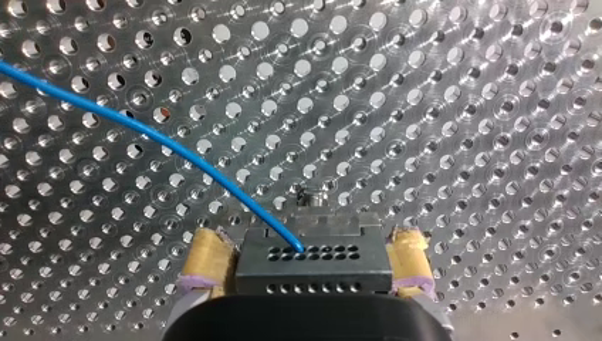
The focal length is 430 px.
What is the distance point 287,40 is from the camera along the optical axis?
22.0 centimetres

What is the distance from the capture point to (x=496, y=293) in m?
0.293

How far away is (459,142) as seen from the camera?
0.244 meters

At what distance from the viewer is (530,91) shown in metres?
0.233

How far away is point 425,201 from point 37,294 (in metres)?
0.264

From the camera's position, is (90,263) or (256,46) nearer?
(256,46)

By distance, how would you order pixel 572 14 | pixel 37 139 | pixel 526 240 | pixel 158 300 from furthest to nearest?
pixel 158 300, pixel 526 240, pixel 37 139, pixel 572 14

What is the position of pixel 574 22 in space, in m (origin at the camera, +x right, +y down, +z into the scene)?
(0.137, -0.081, 0.216)

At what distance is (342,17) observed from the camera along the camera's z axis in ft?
0.708

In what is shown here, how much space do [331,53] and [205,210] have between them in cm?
12.0

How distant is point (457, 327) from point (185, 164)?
21.6 centimetres

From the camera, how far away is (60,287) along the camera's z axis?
0.289 m

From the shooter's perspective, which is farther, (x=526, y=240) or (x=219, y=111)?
(x=526, y=240)

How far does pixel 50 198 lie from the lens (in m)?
0.260

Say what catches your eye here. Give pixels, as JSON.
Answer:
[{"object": "blue cable", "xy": [144, 128]}, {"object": "dark connector", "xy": [313, 264]}]

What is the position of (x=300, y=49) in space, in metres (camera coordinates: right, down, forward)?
(-0.001, -0.069, 0.222)

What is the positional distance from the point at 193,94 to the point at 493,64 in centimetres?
16.0

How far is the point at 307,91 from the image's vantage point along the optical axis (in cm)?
23.2
